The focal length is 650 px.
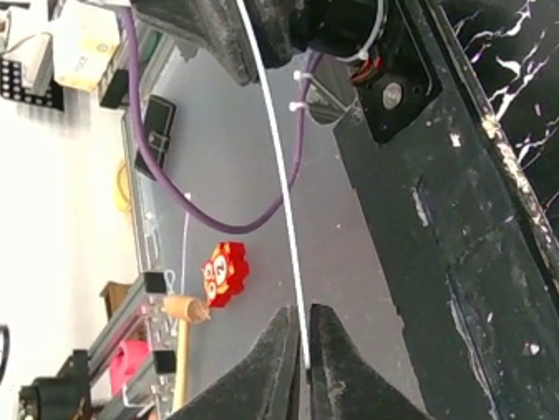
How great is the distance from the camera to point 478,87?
42.3 cm

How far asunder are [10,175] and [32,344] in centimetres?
69.0

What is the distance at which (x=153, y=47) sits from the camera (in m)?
0.98

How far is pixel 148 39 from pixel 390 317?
2.231ft

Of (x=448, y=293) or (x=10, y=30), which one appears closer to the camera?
(x=448, y=293)

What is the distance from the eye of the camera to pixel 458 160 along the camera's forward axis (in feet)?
1.42

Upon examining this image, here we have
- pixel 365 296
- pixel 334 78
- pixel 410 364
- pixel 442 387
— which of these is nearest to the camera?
pixel 442 387

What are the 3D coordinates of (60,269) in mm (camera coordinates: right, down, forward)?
(-824, 227, 2488)

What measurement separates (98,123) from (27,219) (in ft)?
2.02

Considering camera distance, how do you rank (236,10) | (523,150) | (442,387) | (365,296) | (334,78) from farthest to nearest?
(334,78) > (365,296) > (442,387) > (523,150) > (236,10)

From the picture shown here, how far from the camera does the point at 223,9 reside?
13.6cm

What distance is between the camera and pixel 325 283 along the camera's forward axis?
54.3 cm

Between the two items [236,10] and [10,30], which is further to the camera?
[10,30]

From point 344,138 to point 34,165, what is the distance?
93.16 inches

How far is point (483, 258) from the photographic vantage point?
40.5cm

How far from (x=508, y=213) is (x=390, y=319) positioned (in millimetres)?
124

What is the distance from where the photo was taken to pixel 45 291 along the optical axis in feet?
7.93

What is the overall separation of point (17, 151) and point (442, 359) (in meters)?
2.54

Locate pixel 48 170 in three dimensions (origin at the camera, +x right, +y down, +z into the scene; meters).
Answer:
(-0.932, -0.160, 2.688)

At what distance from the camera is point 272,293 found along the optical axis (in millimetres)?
614

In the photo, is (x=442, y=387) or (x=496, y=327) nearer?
(x=496, y=327)

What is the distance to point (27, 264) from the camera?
242.6 centimetres

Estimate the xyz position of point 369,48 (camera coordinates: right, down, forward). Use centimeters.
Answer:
(7.0, -12.4, 50.5)
